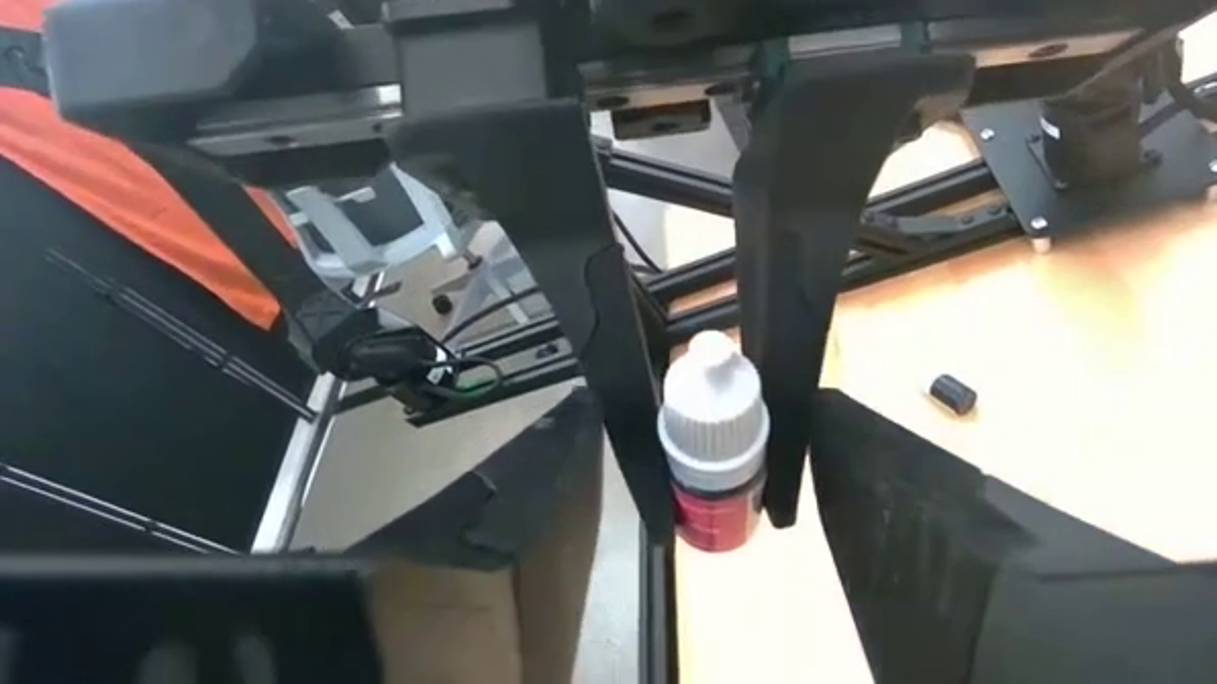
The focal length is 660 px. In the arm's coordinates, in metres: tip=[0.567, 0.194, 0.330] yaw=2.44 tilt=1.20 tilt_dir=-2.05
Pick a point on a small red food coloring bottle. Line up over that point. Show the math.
Small red food coloring bottle: at (713, 472)
Where the gripper would land: (713, 426)
Offset right in the image: about -0.003 m
Offset up in the image: about -0.004 m
Image right, in the arm's axes = (cos(yaw), sin(yaw)) = (cos(2.44), sin(2.44)) = (-0.764, 0.645)
Image up, in the arm's axes = (-sin(yaw), cos(yaw)) = (-0.645, -0.764)
Move = offset right * image right + offset up * image up = -0.003 * (-0.764, 0.645) + (-0.004) * (-0.645, -0.764) = (0.005, 0.001) m
New position = tip + move = (0.567, 0.194) + (0.005, 0.001) = (0.572, 0.195) m
Length of the move = sqrt(0.005^2 + 0.001^2) = 0.005 m
Lined up before the move (within 0.02 m)? 0.005 < 0.02, so yes
